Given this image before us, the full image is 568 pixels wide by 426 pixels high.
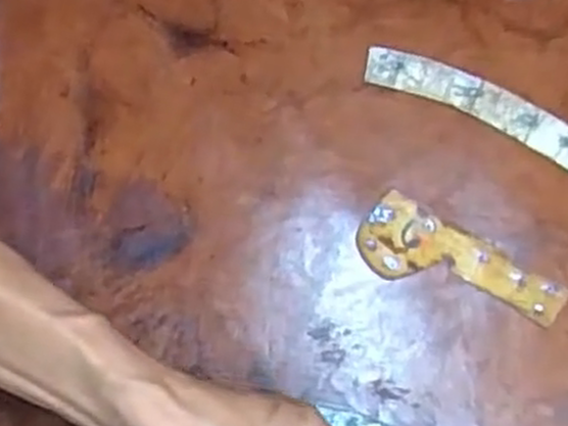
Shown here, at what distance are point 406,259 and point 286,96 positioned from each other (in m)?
0.127

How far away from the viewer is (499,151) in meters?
0.506

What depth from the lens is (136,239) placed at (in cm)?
46.9

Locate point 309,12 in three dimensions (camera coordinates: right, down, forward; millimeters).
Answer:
(16, -132, 528)

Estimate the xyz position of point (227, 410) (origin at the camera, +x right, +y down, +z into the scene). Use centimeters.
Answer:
(-2.6, 8.9, 36.6)

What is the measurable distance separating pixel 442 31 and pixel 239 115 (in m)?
0.147

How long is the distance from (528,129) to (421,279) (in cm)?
12.0

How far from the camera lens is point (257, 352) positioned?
45.9 centimetres

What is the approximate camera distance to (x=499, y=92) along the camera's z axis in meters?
0.518

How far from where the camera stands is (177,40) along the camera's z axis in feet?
1.693

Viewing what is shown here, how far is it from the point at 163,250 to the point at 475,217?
7.36 inches

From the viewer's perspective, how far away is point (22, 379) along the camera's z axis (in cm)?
35.3

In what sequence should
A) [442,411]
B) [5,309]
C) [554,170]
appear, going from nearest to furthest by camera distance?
1. [5,309]
2. [442,411]
3. [554,170]

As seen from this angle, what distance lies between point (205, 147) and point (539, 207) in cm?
20.3

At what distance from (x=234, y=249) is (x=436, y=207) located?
126mm

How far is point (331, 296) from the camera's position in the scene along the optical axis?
1.543 ft

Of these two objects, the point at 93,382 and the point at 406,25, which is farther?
the point at 406,25

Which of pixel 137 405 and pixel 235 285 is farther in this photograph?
pixel 235 285

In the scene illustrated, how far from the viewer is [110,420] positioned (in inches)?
13.86

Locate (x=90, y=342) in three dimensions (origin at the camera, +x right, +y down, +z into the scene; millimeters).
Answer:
(-85, 57, 347)

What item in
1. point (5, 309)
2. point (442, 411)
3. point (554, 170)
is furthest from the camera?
point (554, 170)

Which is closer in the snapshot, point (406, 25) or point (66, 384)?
point (66, 384)

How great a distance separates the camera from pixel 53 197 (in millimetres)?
471
